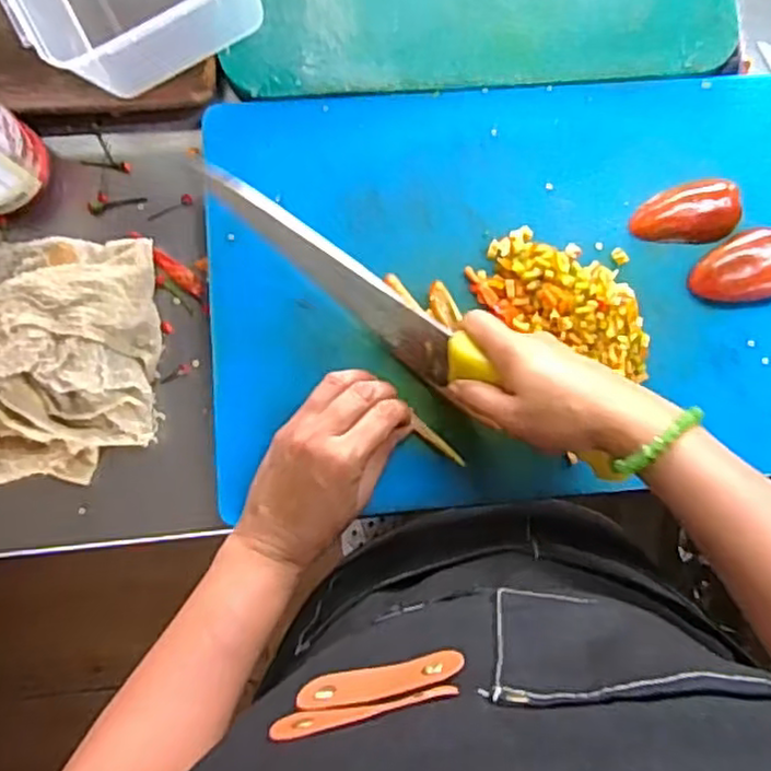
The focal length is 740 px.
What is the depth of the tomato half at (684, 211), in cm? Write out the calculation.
Opposite edges: (628, 219), (742, 218)
Real size ≈ 8.4 cm
Apparent size = √((742 - 628)² + (219 - 218)²) = 114 px
Distance = focal length × real size / apparent size = 740 × 8.4 / 114 = 54.5 cm
